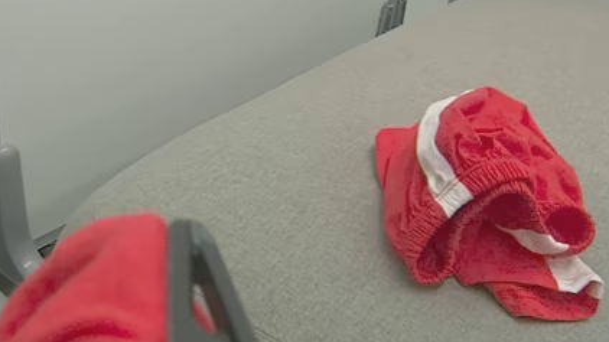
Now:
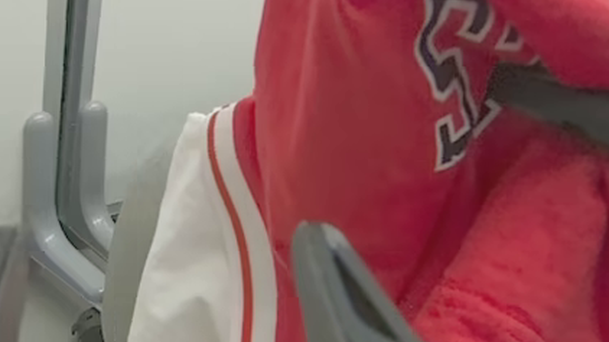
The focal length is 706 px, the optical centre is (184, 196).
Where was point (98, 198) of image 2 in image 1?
[23, 237]
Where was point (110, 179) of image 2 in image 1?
[33, 216]
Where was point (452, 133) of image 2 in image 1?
moved
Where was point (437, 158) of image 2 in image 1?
moved
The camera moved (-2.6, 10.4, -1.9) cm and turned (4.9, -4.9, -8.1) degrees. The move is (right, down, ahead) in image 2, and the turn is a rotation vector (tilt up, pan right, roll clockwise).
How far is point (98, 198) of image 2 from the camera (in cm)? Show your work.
Match in image 1: (23, 237)
Lens distortion: small
With the camera's turn undone = (23, 237) rotated by (-4.9, 4.9, 8.1) degrees = (76, 278)
Disparity in y = 278 - 198 = 80 px
Pixels from centre = 278 - 196 = 82 px
Depth = (focal length * move down - pixels from centre * move ahead) / disparity = (706 * 10.4 - 82 * (-1.9)) / 80 = (7342.4 - (-155.8)) / 80 = 7498.2 / 80 = 93.7 cm
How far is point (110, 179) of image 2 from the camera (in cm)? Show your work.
Match in image 1: (33, 216)
Lens distortion: small
With the camera's turn undone = (33, 216) rotated by (-4.9, 4.9, 8.1) degrees = (89, 259)
Disparity in y = 259 - 179 = 80 px
Pixels from centre = 259 - 196 = 63 px
Depth = (focal length * move down - pixels from centre * move ahead) / disparity = (706 * 10.4 - 63 * (-1.9)) / 80 = (7342.4 - (-119.7)) / 80 = 7462.1 / 80 = 93.3 cm
